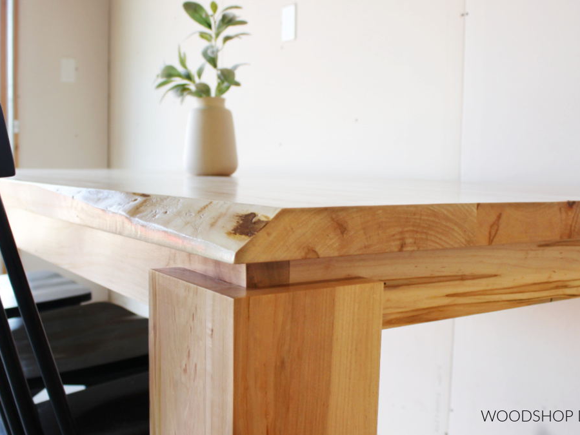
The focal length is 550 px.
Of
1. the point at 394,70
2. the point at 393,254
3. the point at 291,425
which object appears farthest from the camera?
the point at 394,70

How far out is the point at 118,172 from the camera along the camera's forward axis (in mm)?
1327

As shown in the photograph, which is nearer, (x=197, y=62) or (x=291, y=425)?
(x=291, y=425)

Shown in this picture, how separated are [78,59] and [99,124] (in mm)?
339

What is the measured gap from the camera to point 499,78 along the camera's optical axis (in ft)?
3.89

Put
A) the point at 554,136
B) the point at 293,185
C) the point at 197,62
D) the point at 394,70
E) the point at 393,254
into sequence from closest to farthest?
the point at 393,254 < the point at 293,185 < the point at 554,136 < the point at 394,70 < the point at 197,62

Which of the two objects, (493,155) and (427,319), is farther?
(493,155)

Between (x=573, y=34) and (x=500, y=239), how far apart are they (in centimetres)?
78

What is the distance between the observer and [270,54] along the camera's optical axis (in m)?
1.81

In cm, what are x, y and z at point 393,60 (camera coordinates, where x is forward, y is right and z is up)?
(141, 26, 40)

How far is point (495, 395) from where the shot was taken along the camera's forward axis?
1223mm

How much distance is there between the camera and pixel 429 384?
1.36 m

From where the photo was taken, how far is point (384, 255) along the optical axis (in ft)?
1.47

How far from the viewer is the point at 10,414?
59 centimetres

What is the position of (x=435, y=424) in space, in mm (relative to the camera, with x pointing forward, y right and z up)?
(1348, 352, -501)

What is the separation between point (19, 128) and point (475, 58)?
2213mm

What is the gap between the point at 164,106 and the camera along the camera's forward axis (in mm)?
2412

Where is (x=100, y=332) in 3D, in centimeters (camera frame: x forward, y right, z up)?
(108, -38, -23)

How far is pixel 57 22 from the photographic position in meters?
2.69

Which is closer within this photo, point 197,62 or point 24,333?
point 24,333

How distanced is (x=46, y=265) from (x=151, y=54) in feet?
3.92

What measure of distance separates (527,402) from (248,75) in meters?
1.32

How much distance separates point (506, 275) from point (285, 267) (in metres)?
0.27
